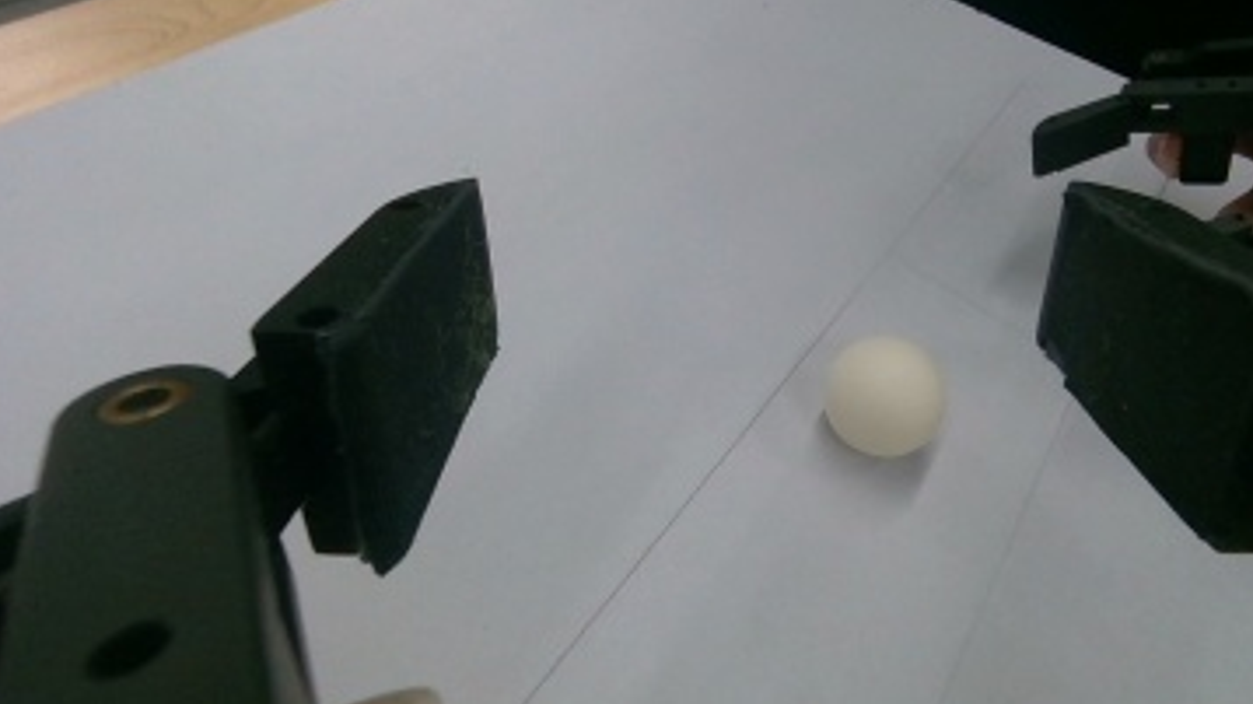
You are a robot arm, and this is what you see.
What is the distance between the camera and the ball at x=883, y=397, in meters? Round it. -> About 0.24m.
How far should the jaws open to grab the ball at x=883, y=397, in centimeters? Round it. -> About 4cm.
